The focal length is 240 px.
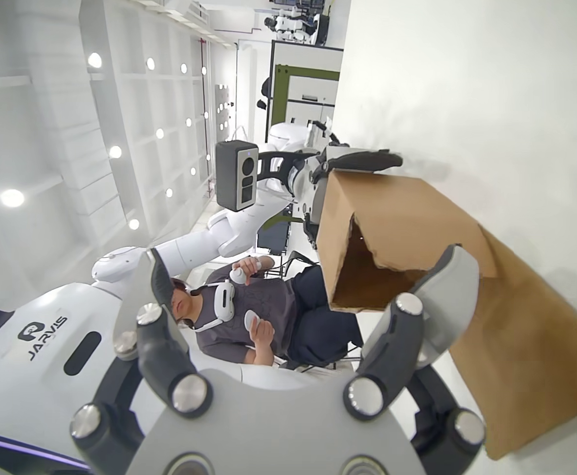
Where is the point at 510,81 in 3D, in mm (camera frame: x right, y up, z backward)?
(115, 81, -108)

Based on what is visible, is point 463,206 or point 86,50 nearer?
point 463,206

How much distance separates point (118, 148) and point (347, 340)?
605.3cm

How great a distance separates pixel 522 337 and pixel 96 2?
21.317 feet

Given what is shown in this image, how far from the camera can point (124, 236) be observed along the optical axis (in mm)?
5006

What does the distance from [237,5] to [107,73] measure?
2975 mm

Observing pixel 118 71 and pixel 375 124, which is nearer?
pixel 375 124

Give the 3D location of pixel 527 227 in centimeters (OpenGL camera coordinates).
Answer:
(11.1, 0.5, -10.0)

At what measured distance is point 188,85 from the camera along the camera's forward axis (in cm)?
638.7

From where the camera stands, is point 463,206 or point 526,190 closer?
point 526,190

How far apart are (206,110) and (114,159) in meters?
3.48

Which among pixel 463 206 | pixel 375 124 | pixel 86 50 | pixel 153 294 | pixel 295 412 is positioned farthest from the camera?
pixel 86 50

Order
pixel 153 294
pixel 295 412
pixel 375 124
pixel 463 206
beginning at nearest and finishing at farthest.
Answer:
1. pixel 295 412
2. pixel 153 294
3. pixel 463 206
4. pixel 375 124

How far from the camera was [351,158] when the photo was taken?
183 millimetres

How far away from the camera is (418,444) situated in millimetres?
66

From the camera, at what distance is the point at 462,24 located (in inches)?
5.46

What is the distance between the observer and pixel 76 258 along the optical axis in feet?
13.18

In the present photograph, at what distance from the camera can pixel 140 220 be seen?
17.758 ft

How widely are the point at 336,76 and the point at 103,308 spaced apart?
3.250ft

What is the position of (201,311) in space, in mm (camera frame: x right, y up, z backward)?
(-384, -325, -1006)

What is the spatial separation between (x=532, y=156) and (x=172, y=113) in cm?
750.5

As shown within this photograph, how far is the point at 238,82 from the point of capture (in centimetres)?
657.0

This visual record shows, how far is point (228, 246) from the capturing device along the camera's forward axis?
0.60 meters
